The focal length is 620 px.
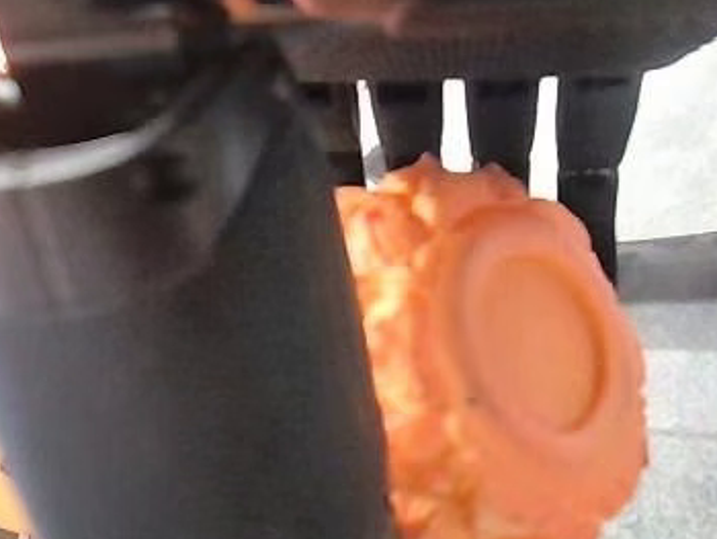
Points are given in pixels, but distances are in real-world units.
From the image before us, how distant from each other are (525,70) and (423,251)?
3.9cm

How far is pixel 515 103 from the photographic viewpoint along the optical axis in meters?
0.11

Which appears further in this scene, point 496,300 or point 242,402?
point 496,300

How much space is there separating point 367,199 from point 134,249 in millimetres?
67

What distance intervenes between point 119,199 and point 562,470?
0.08 metres

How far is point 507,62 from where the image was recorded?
7.0 cm

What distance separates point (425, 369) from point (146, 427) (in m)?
0.05

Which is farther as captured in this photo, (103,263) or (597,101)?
(597,101)

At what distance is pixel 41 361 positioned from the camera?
0.172ft

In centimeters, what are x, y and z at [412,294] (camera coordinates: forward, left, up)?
(10.1, -0.9, -0.4)

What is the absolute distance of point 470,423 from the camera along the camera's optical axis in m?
0.09

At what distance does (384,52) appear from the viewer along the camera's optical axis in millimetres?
68

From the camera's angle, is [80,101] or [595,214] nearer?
[80,101]

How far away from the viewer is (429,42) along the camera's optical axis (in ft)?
0.21

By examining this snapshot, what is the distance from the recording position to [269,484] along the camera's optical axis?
6.1cm

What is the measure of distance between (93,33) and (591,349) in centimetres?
9.4

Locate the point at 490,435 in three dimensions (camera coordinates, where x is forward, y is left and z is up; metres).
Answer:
(0.093, -0.020, -0.025)

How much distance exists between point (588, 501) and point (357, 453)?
0.05 m

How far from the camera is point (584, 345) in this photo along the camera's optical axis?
11.1 cm

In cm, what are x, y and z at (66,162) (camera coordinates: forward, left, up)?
(4.6, 2.0, 0.8)

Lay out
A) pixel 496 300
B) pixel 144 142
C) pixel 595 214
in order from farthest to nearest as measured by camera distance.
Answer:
pixel 595 214
pixel 496 300
pixel 144 142

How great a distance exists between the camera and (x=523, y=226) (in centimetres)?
10.8

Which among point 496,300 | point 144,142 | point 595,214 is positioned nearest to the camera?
point 144,142
